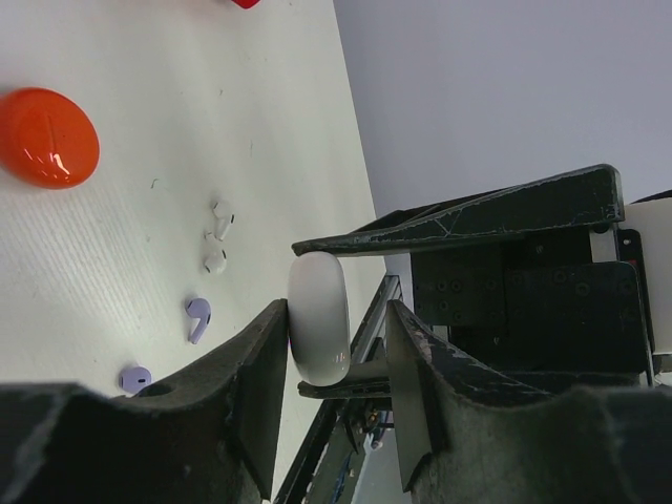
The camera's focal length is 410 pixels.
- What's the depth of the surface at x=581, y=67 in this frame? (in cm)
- approximately 65.0 cm
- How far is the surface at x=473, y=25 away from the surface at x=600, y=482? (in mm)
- approximately 770 mm
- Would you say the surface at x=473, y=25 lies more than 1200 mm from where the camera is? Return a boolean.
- false
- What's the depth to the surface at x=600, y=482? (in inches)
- approximately 1.2 in
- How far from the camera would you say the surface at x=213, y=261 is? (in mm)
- approximately 320 mm
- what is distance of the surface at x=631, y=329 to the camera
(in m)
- approximately 0.150 m
